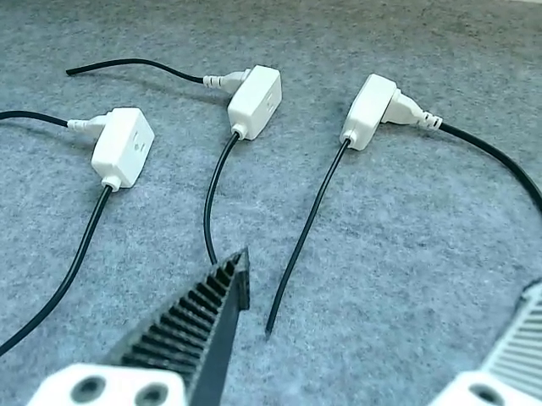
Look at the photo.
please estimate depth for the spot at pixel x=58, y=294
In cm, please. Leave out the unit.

20.3

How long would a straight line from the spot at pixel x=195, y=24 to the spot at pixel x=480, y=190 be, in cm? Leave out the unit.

28.5

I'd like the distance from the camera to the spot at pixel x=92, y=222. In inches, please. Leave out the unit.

8.9

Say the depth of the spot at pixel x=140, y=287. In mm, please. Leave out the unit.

214

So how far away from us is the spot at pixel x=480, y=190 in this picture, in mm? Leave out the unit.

241

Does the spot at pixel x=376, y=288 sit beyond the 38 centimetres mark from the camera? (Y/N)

N

